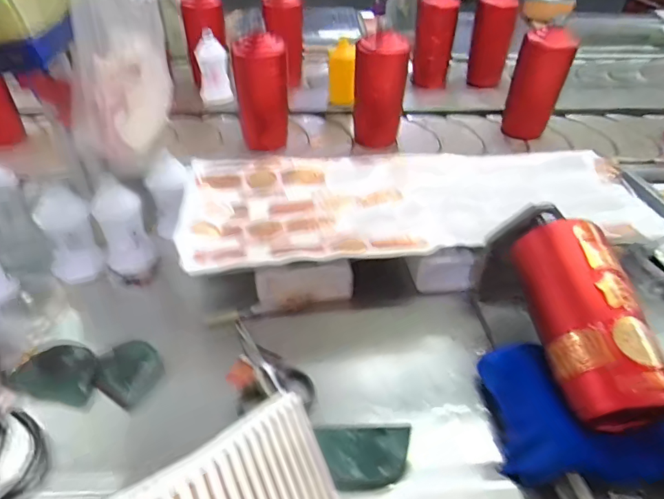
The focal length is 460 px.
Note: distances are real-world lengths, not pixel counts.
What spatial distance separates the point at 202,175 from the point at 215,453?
0.417 metres

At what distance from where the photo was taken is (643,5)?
203.1 cm

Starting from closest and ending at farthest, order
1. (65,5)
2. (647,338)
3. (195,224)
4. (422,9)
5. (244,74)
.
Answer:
(647,338), (65,5), (195,224), (244,74), (422,9)

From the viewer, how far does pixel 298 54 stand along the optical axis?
95.3 centimetres

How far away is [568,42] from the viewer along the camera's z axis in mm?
668

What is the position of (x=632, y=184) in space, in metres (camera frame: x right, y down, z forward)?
(0.408, -0.089, 0.623)

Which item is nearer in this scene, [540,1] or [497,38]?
[497,38]

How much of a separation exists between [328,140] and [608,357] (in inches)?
22.54

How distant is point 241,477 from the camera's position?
29.7 centimetres

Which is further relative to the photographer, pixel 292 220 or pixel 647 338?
pixel 292 220

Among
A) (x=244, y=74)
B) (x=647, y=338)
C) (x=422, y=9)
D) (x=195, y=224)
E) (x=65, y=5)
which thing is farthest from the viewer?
(x=422, y=9)

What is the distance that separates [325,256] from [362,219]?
0.322 feet

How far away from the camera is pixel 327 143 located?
2.626 ft

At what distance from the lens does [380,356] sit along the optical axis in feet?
1.656

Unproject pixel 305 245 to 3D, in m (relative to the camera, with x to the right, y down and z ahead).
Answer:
(-0.031, -0.005, 0.534)

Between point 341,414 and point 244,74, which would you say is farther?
point 244,74

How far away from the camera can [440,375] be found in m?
0.456

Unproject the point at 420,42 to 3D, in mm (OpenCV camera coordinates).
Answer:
(176, -414, 912)

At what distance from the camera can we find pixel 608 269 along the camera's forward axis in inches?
15.48

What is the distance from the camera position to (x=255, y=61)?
667 millimetres

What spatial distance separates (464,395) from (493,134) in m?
0.515

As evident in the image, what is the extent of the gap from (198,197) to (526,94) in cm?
56.0

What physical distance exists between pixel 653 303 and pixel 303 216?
0.426 metres
